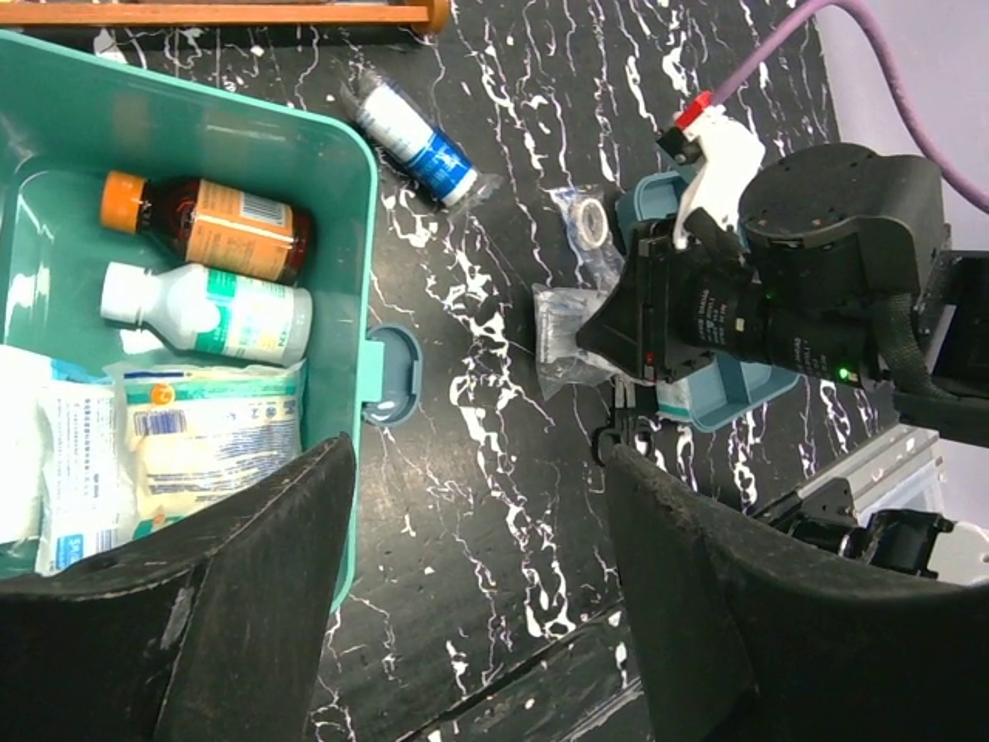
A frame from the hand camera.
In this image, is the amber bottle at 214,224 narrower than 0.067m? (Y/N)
Y
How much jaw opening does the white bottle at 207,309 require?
About 0.042m
